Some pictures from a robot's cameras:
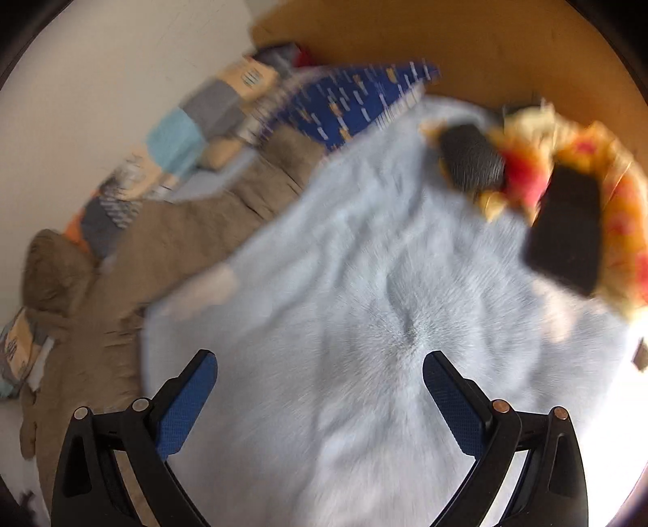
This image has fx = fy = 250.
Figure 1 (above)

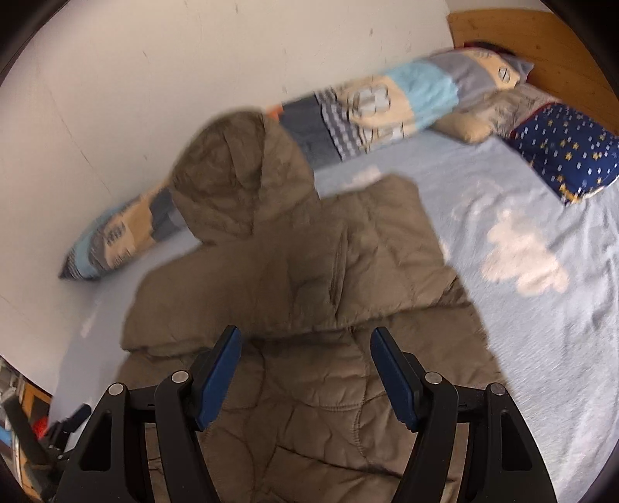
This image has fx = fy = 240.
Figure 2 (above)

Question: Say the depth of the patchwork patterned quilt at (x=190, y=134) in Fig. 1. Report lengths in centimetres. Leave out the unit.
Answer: 42.4

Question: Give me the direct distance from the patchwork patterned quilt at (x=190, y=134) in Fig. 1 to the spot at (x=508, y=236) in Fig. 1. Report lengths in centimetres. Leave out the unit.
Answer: 58.8

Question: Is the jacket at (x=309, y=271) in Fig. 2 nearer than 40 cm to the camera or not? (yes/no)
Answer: yes

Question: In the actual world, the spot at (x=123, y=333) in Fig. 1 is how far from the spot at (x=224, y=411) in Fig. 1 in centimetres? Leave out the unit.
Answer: 17.9

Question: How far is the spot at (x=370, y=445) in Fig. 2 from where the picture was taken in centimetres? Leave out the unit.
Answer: 12.4

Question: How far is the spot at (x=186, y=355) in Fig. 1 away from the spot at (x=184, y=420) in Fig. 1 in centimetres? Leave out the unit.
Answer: 16.8

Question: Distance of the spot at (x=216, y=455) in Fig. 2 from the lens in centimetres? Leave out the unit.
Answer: 14.7

